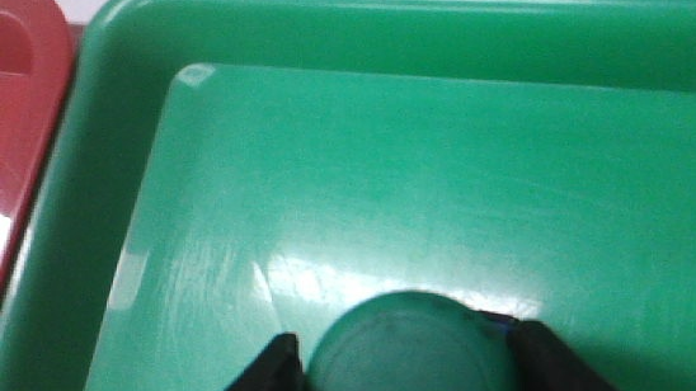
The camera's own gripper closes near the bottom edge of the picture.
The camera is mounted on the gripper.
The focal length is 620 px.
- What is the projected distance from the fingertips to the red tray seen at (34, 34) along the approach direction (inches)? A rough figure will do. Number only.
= 5
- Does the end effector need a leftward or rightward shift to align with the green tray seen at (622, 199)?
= right
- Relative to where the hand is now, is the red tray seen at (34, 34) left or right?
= left
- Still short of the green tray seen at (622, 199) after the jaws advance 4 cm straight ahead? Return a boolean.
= True
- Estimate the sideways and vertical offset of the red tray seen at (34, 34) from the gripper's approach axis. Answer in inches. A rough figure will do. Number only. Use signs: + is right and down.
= (-5, -2)
